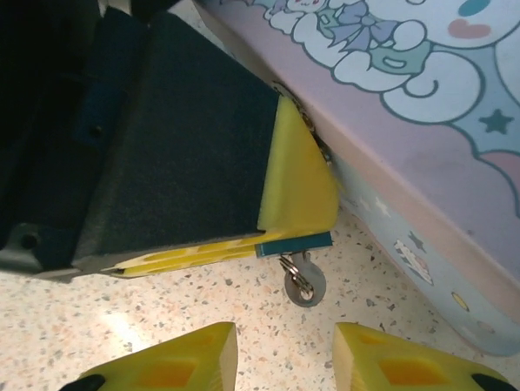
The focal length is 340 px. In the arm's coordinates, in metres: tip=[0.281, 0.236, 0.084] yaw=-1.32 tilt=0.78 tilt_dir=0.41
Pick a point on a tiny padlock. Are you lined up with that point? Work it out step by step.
Tiny padlock: pixel (296, 245)
Going straight down, the gripper lands at: (307, 331)
Offset right in the image ≈ 0.004 m
Offset up in the image ≈ 0.026 m
Image right, in the arm's axes = (cos(yaw), sin(yaw)) = (cos(-1.32), sin(-1.32)) = (0.248, -0.969)
Image up, in the arm's axes = (-sin(yaw), cos(yaw)) = (0.969, 0.248)
Move = offset right × image right + offset up × image up = 0.004 × (0.248, -0.969) + 0.026 × (0.969, 0.248) = (0.026, 0.003) m
Target = tip + move = (0.281, 0.236) + (0.026, 0.003) = (0.307, 0.239) m
Distance to move = √(0.026² + 0.003²) = 0.026 m
Lined up (within 0.02 m)? 0.026 ≥ 0.02, so no
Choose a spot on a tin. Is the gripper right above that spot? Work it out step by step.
Tin: pixel (417, 131)
Going straight down, the gripper lands at: (307, 331)
Offset right in the image ≈ 0.034 m
Offset up in the image ≈ 0.046 m
Image right, in the arm's axes = (cos(yaw), sin(yaw)) = (cos(-1.32), sin(-1.32)) = (0.248, -0.969)
Image up, in the arm's axes = (-sin(yaw), cos(yaw)) = (0.969, 0.248)
Move = offset right × image right + offset up × image up = 0.034 × (0.248, -0.969) + 0.046 × (0.969, 0.248) = (0.053, -0.022) m
Target = tip + move = (0.281, 0.236) + (0.053, -0.022) = (0.334, 0.214) m
Distance to move = √(0.053² + (-0.022)²) = 0.057 m
Lined up (within 0.02 m)? 0.057 ≥ 0.02, so no
